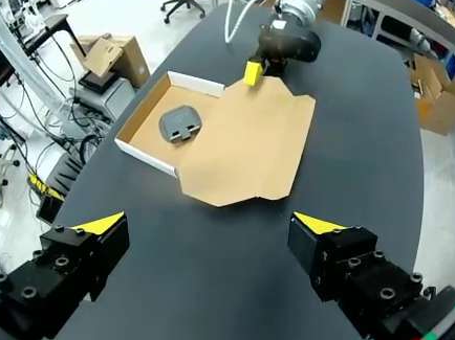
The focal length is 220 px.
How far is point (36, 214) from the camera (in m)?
1.056
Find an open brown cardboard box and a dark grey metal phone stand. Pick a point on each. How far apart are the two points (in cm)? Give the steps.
Open brown cardboard box: at (245, 142), depth ≈ 34.0 cm
Dark grey metal phone stand: at (179, 123), depth ≈ 41.8 cm
Offset across the image ≈ 11.9 cm
Depth offset = 41.8 − 34.0 = 7.8 cm
Total distance = √(offset across the image² + depth offset²) = √(11.9² + 7.8²) = 14.2 cm
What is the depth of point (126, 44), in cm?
120.5
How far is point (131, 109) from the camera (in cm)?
47.6
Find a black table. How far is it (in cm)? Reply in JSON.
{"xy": [366, 121], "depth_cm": 39.6}
